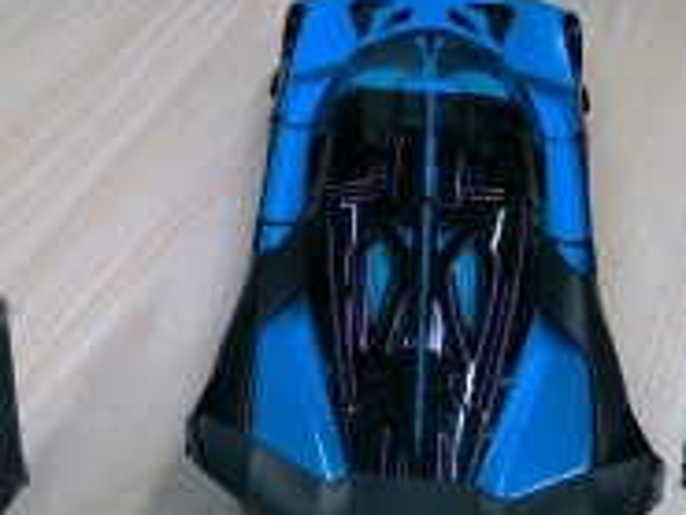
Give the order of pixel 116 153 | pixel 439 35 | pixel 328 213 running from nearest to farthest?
pixel 328 213
pixel 439 35
pixel 116 153

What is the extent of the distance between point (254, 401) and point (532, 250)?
0.176ft

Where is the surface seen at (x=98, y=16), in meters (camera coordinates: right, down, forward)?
(-0.070, -0.069, 0.227)

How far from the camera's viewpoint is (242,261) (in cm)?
17.7

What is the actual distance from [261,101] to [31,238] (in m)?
0.067

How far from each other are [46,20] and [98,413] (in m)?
0.127

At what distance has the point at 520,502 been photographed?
11.6 centimetres

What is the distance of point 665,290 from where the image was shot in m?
0.173

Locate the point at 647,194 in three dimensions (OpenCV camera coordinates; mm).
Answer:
(68, -14, 188)

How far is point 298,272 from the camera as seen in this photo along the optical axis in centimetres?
13.8

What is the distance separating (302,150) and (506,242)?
4.3cm

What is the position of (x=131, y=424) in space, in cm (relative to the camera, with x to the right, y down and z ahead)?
(-4.2, 3.3, 15.5)

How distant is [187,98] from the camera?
0.681 ft

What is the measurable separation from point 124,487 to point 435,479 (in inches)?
2.50

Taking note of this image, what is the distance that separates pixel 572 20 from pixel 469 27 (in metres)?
0.026

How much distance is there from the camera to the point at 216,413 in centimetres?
12.4

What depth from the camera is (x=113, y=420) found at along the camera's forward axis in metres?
0.155

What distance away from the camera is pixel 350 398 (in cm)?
12.4

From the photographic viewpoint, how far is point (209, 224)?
18.3 cm

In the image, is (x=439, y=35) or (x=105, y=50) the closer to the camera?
(x=439, y=35)

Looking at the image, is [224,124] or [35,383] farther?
[224,124]

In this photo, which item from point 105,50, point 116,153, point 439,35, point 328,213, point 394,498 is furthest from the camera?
point 105,50

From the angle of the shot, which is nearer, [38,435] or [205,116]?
[38,435]
